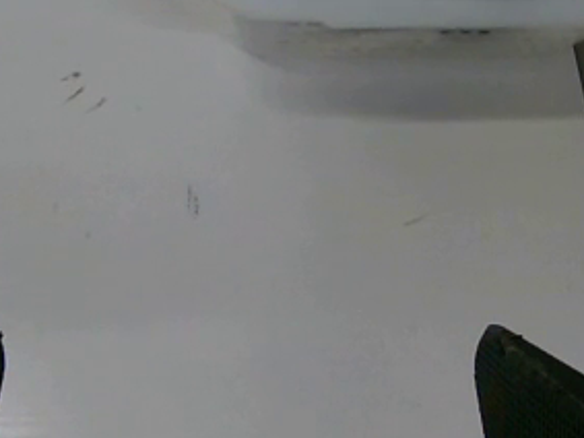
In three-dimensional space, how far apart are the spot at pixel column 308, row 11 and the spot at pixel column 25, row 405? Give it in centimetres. The distance is about 22.7 centimetres.
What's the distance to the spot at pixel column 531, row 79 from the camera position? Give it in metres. 0.481 metres, roughly.
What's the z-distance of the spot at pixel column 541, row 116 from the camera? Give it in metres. Maybe 0.474 metres.
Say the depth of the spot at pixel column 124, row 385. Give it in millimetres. I'd estimate 393 millimetres.
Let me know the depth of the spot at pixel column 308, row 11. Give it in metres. About 0.356 metres.
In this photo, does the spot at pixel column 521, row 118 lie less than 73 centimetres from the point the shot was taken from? Yes.
